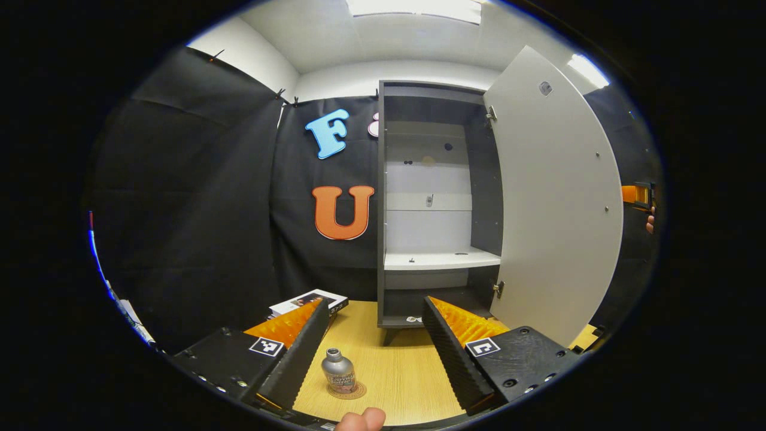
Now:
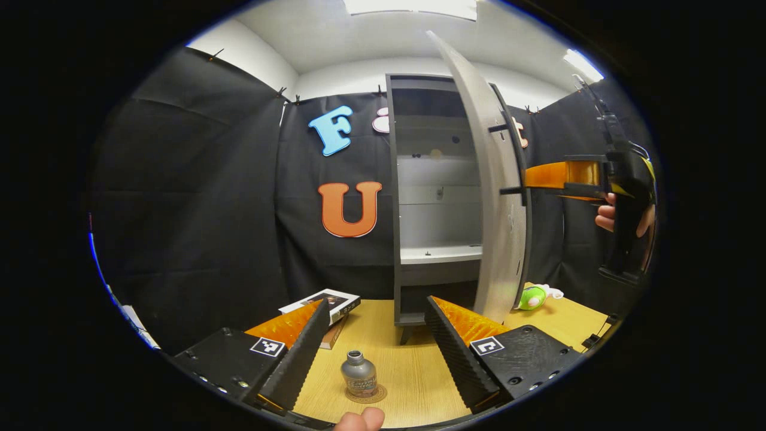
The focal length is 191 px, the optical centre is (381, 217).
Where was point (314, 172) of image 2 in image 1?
[309, 175]
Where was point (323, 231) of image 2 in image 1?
[316, 233]
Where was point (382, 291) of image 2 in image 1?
[368, 293]
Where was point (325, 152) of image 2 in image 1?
[321, 155]
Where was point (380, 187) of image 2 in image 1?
[373, 192]
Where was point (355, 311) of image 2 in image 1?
[343, 312]
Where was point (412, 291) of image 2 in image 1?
[395, 295]
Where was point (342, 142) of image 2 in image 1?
[337, 145]
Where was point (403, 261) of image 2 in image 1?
[387, 266]
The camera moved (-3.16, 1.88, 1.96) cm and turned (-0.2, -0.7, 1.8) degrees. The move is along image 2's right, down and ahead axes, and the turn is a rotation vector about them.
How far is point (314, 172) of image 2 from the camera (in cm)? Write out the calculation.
Match in image 1: (309, 175)
Lens distortion: too large to triangulate
Depth by eye: about 90.4 cm
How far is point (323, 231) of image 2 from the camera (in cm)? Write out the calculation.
Match in image 1: (316, 233)
Lens distortion: small
With the camera's turn undone = (316, 233) rotated by (0.2, 0.7, -1.8) degrees = (319, 234)
Shift in x = 319 - 323 = -4 px, too small to triangulate
Depth by eye: about 86.1 cm
